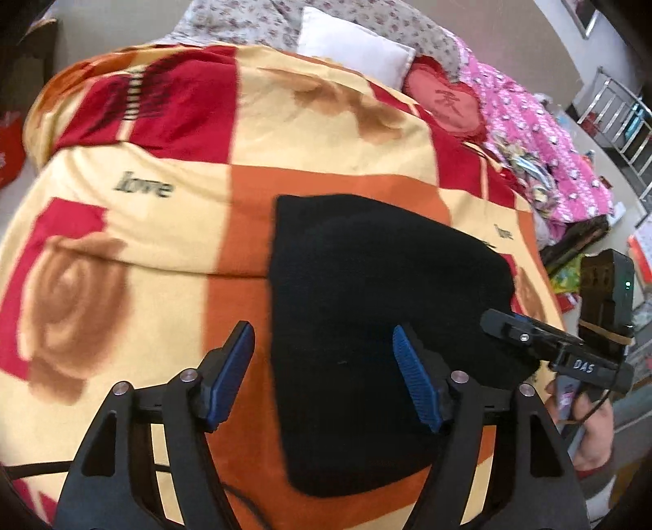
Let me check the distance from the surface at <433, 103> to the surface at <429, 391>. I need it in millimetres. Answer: 960
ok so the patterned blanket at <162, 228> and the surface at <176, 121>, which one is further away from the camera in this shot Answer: surface at <176, 121>
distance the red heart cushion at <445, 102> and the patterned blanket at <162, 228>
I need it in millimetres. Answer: 973
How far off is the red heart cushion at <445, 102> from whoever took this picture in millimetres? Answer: 696
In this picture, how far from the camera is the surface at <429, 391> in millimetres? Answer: 69
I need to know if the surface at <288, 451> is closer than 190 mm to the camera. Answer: yes
